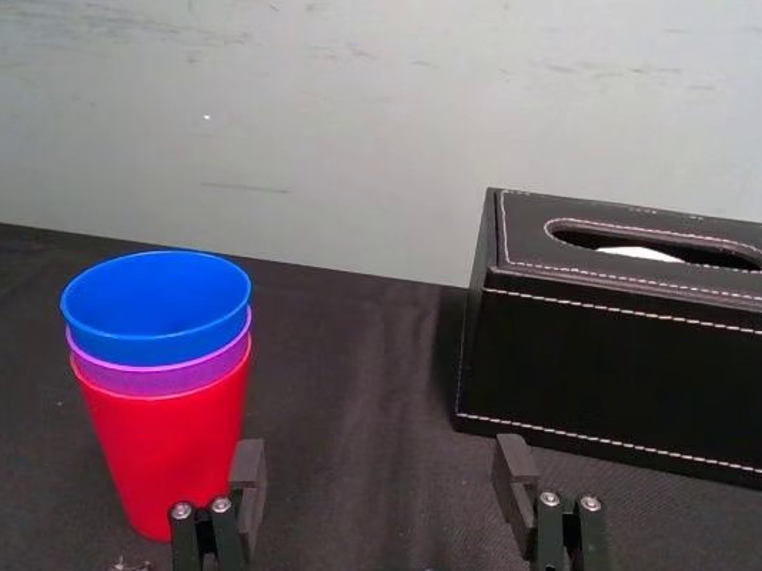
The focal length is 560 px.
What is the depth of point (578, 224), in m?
0.314
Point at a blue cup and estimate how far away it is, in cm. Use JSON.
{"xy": [164, 306], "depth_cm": 22.8}
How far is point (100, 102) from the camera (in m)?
0.722
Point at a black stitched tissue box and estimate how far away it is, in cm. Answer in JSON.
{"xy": [610, 351], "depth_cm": 25.4}
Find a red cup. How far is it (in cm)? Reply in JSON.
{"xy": [169, 446], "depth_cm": 18.7}
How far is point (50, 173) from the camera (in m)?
0.779
